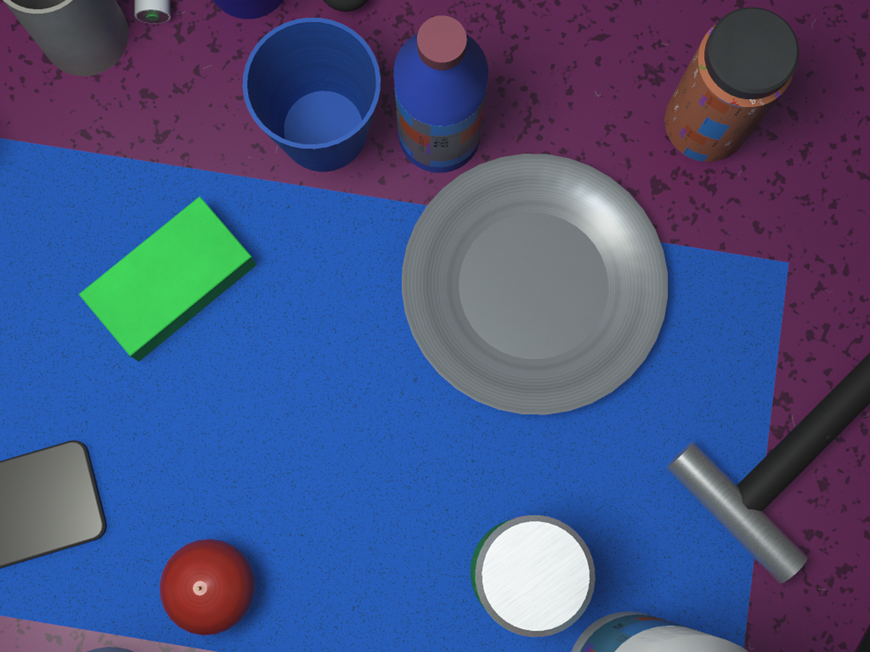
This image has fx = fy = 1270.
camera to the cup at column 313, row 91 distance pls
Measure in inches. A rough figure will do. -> 37
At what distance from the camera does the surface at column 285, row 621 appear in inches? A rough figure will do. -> 35
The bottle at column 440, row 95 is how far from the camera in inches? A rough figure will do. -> 31
